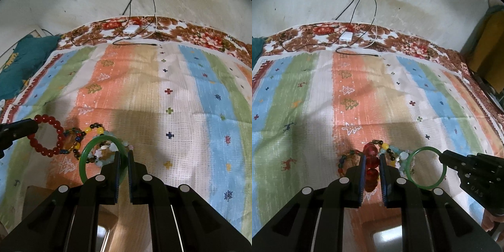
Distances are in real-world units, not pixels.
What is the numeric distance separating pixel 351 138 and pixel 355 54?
38.8 centimetres

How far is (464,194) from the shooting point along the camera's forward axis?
226 millimetres

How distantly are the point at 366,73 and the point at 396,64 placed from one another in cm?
18.9

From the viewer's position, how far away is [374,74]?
40.9cm

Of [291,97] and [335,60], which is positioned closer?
[291,97]

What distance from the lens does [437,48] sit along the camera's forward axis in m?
0.809

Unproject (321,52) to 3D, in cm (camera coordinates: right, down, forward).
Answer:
(-24.5, -32.5, 41.8)

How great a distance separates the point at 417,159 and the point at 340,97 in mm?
248

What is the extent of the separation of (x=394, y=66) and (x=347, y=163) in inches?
17.54

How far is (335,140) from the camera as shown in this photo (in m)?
0.236

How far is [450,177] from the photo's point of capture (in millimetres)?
249

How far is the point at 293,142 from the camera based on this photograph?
7.94 inches

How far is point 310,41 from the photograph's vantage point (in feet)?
1.496

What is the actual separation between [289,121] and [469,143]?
558 millimetres

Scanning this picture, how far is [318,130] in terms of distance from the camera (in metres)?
0.237

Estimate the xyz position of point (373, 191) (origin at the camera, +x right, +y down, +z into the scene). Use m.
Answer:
(-0.007, 0.121, 0.199)

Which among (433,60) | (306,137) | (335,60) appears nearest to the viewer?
(306,137)

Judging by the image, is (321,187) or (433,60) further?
(433,60)

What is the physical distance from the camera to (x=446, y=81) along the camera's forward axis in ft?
1.905

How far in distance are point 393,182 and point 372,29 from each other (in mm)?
870

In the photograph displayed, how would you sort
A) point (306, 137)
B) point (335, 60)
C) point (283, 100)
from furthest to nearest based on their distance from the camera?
point (335, 60), point (283, 100), point (306, 137)

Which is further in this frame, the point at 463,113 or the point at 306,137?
the point at 463,113

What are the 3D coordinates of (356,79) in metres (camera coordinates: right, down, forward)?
(-0.068, -0.148, 0.364)
